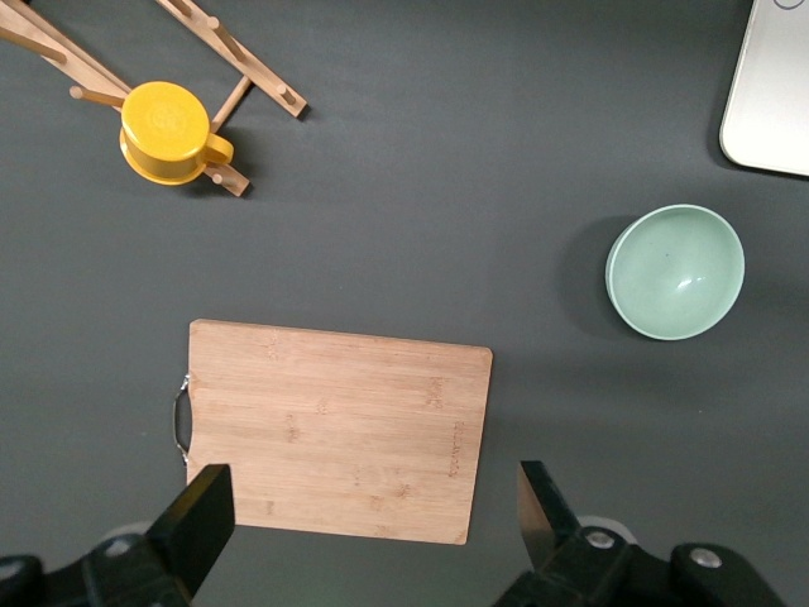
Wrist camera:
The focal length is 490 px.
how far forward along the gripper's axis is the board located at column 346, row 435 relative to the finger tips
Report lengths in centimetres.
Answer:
Around 38.0 centimetres.
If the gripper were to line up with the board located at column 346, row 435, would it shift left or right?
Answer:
Left.
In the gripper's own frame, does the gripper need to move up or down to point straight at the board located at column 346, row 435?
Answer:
Down.
